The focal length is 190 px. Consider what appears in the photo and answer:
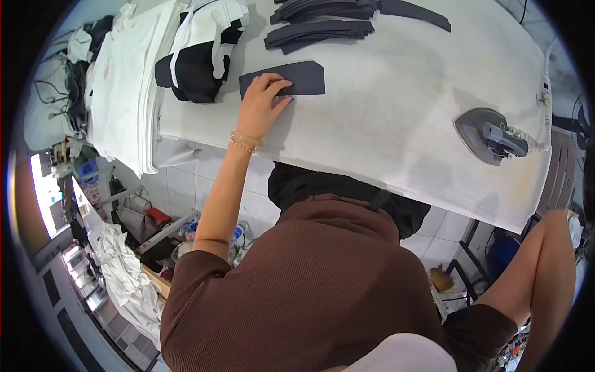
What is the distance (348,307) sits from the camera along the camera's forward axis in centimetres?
15.3

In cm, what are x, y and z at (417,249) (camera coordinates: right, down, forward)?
(86.0, 49.5, 123.0)

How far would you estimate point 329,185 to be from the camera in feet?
1.32

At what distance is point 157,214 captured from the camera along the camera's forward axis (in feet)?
4.98

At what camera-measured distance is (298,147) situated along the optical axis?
389mm

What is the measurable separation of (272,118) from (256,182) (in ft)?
3.23

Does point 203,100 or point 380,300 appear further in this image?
point 203,100

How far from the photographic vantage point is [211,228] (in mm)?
320

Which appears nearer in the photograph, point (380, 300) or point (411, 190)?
point (380, 300)

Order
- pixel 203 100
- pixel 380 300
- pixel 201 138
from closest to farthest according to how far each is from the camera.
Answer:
1. pixel 380 300
2. pixel 203 100
3. pixel 201 138

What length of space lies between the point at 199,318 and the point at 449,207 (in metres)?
0.52

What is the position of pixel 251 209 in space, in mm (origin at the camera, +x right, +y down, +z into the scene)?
(-403, 171, 1343)

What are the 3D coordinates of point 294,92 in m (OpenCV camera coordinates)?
(-0.024, -0.186, 0.348)

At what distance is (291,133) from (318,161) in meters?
0.08

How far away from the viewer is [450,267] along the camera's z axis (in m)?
1.22

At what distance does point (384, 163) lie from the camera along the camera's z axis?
0.37 metres

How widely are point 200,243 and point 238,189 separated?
5.17 inches

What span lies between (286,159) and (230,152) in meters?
0.13

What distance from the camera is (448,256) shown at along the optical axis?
1211 millimetres

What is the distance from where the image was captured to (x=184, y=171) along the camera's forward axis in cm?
138.5

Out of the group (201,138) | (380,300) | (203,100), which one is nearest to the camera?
(380,300)

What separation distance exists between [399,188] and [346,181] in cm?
12.1
